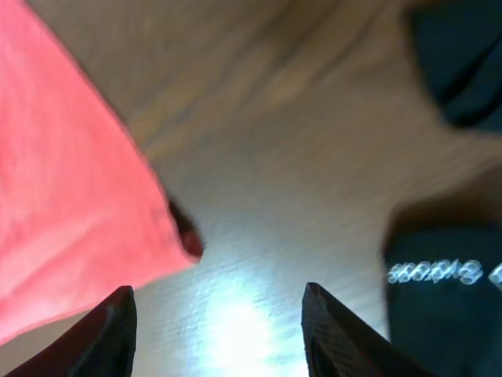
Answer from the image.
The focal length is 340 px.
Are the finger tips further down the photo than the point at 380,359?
No.
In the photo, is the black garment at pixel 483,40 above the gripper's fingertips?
Yes.
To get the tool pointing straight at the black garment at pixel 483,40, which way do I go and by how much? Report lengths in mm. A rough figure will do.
140 mm right / 68 mm up.
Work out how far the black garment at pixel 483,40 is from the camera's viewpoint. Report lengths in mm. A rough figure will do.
177 mm.
